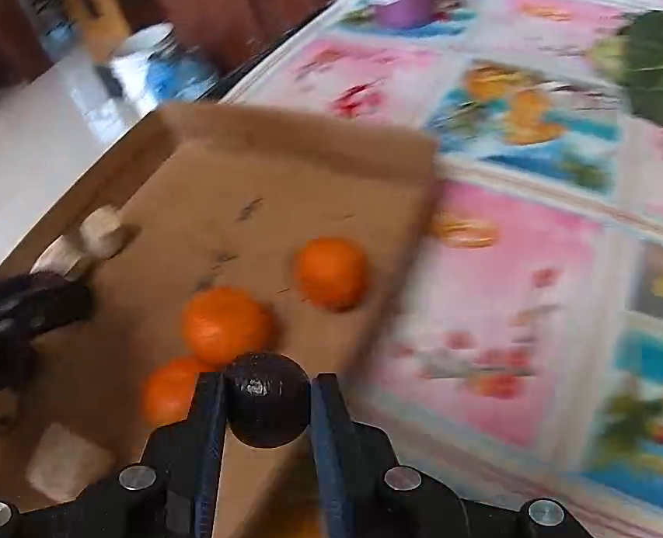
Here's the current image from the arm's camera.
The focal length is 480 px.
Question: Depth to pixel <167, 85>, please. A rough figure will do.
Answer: 1.52 metres

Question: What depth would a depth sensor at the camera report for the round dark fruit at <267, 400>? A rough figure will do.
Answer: 0.11 metres

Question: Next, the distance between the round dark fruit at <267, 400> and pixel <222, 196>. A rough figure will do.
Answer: 0.19 metres

